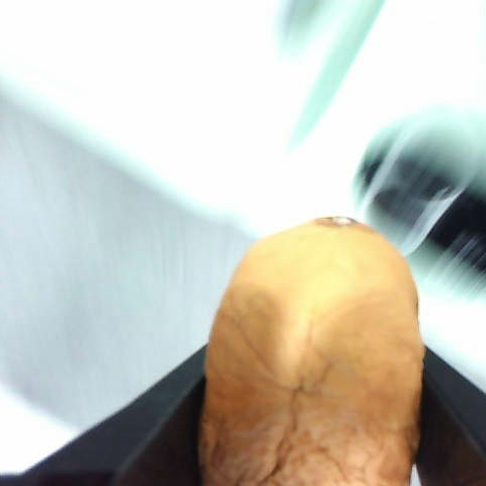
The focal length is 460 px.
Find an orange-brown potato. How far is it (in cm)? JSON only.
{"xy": [315, 353], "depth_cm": 8.2}
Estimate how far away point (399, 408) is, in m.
0.085
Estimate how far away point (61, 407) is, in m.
0.312
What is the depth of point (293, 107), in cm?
17.8
